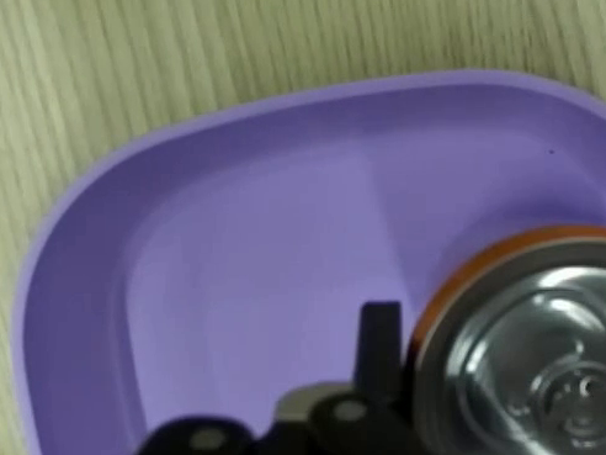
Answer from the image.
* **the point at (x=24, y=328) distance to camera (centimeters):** 24.5
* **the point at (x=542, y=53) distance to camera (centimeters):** 23.8
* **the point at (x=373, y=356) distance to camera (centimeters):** 14.2
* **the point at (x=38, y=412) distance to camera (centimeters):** 24.9
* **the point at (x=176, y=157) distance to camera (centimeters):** 25.7
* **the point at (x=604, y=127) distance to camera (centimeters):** 22.2
